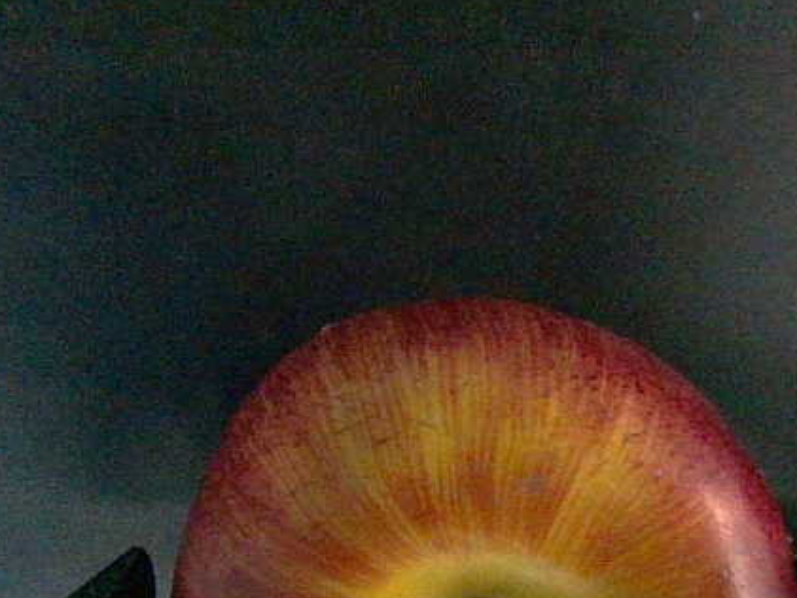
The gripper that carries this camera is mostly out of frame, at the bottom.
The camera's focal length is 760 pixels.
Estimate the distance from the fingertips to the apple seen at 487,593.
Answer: 1.9 cm
